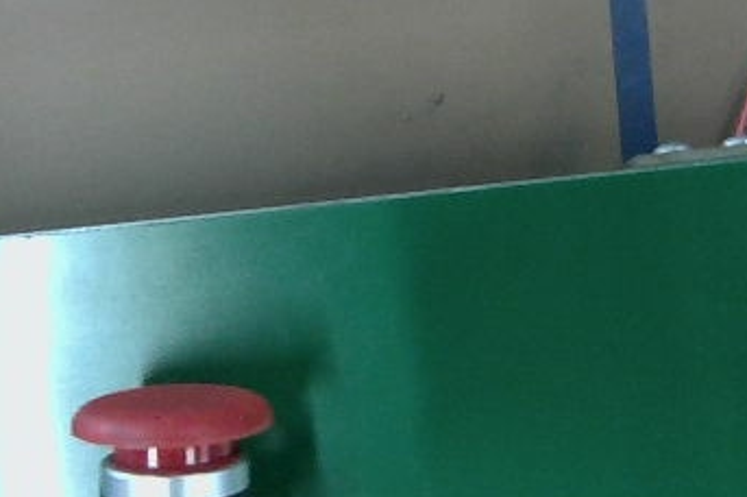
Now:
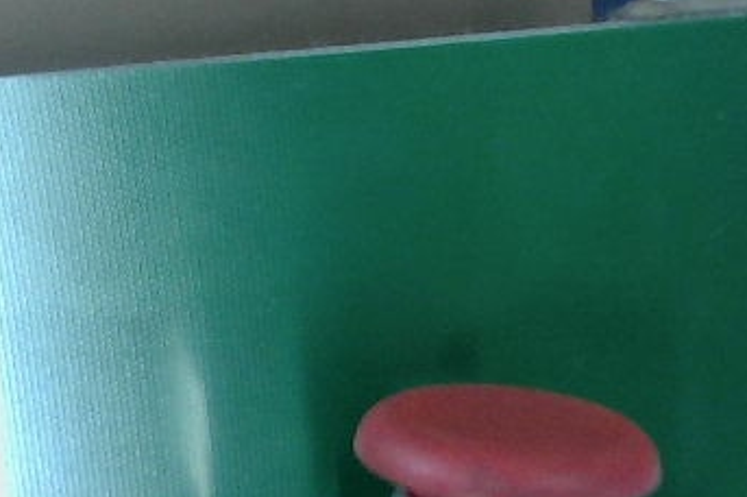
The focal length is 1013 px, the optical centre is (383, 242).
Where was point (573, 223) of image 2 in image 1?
[596, 314]
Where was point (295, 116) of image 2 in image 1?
[394, 240]
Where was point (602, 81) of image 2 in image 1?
[613, 212]
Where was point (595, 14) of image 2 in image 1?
[623, 161]
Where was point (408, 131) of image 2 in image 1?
[474, 249]
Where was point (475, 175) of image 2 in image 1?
[524, 280]
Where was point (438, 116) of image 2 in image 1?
[496, 238]
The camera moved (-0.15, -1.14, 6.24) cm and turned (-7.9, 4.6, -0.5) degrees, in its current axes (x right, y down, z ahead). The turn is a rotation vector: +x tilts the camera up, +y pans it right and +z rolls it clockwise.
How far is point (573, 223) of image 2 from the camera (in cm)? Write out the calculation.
In image 1: (596, 314)
Lens distortion: small
With the camera's turn undone = (596, 314) rotated by (7.9, -4.6, 0.5) degrees = (512, 175)
Shift in x = 512 − 573 = -61 px
Pixels from centre = 512 − 383 = 129 px
Depth = (focal length × move right − pixels from centre × move ahead) / shift = (1013 × (-0.15) − 129 × 6.24) / (-61) = (-151.95 − 804.96) / (-61) = -956.91 / (-61) = 15.7 cm
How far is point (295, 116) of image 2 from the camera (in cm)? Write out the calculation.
In image 1: (394, 240)
Lens distortion: small
With the camera's turn undone = (394, 240) rotated by (7.9, -4.6, 0.5) degrees = (313, 99)
Shift in x = 313 − 295 = 18 px
Pixels from centre = 313 − 383 = -70 px
Depth = (focal length × move right − pixels from centre × move ahead) / shift = (1013 × (-0.15) − (-70) × 6.24) / 18 = (-151.95 − (-436.8)) / 18 = 284.85 / 18 = 15.8 cm
